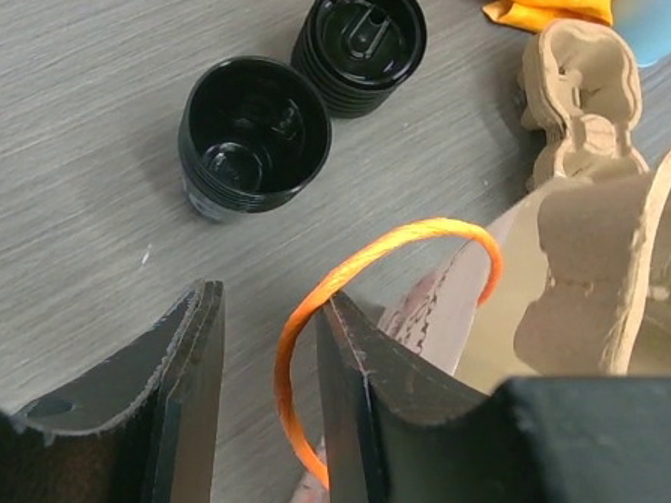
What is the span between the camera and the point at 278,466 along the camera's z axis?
0.438 meters

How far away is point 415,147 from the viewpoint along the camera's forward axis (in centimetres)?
52.8

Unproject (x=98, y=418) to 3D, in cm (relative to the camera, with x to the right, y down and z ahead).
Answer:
(-2.7, 1.9, 6.6)

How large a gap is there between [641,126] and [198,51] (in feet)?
1.504

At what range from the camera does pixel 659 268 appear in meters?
0.238

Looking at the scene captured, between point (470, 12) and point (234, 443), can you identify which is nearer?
point (234, 443)

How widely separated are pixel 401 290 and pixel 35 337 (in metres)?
0.283

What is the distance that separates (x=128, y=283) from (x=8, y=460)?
0.406 m

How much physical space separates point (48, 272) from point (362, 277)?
0.241 metres

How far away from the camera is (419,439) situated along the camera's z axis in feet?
0.146

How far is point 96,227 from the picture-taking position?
0.418 metres

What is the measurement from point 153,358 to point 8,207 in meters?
0.371

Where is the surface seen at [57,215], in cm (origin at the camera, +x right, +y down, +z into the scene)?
(-20.1, -2.6, 40.9)

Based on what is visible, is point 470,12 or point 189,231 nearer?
point 189,231

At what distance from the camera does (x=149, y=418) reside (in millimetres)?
68

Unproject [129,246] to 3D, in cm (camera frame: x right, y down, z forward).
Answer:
(-15.2, -0.3, 42.4)

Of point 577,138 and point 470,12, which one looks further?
point 470,12

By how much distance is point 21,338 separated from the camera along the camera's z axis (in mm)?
388

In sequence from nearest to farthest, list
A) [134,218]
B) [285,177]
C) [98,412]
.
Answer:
[98,412] < [285,177] < [134,218]

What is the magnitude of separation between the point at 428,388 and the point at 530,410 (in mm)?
49

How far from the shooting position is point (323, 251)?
0.480m

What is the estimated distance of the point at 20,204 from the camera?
0.401m

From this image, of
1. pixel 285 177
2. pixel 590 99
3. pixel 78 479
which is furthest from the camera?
pixel 590 99
